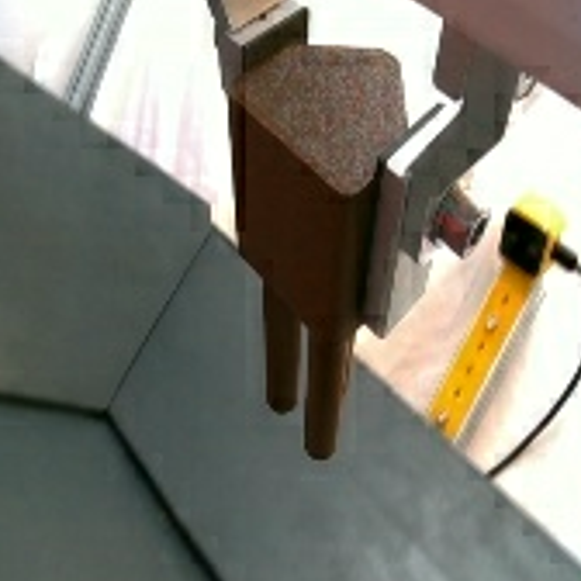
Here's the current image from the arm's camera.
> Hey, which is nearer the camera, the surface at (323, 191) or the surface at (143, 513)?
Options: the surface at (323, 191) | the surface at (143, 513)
the surface at (323, 191)
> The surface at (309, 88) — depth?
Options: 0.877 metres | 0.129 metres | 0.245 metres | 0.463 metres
0.129 metres
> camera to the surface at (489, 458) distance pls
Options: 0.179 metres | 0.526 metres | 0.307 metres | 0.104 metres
0.526 metres
